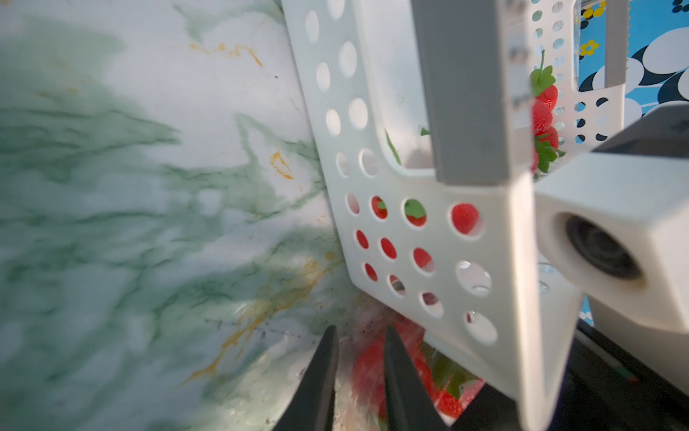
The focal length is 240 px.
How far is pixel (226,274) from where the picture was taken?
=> 8.7 centimetres
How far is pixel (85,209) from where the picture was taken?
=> 6.4 centimetres
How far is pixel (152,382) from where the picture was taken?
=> 7.5 centimetres
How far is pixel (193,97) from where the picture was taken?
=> 7.9 centimetres
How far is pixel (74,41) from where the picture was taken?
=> 6.2 centimetres
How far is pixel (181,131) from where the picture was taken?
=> 7.7 centimetres
